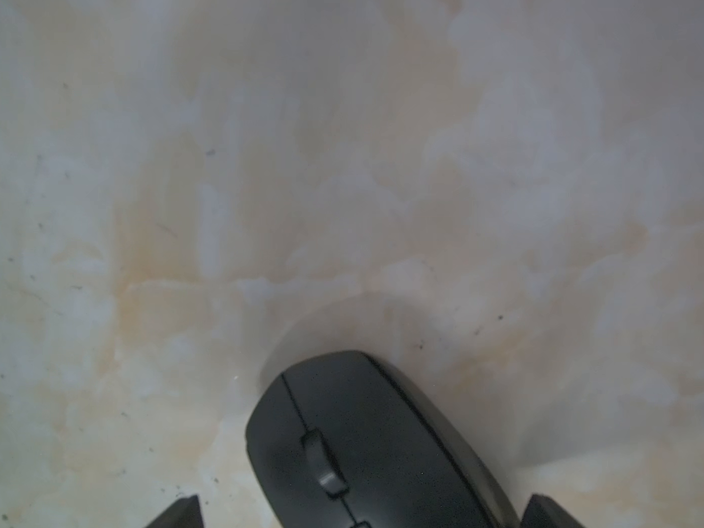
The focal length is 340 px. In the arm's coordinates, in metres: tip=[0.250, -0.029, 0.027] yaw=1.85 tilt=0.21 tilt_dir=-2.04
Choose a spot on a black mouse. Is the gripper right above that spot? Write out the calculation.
Black mouse: at (376, 478)
Going straight down, the gripper lands at: (367, 503)
Gap right in the picture ~ 0.003 m
Gap up in the picture ~ 0.014 m
Picture right, in the arm's axes = (cos(yaw), sin(yaw)) = (cos(1.85), sin(1.85)) = (-0.276, 0.961)
Picture up, in the arm's axes = (-sin(yaw), cos(yaw)) = (-0.961, -0.276)
Move = gap right * picture right + gap up * picture up = 0.003 * (-0.276, 0.961) + 0.014 * (-0.961, -0.276) = (-0.014, -0.001) m
Target = tip + move = (0.250, -0.029) + (-0.014, -0.001) = (0.236, -0.030) m
Length of the move = sqrt((-0.014)**2 + (-0.001)**2) = 0.014 m
Lined up (within 0.02 m)? 0.014 < 0.02, so yes
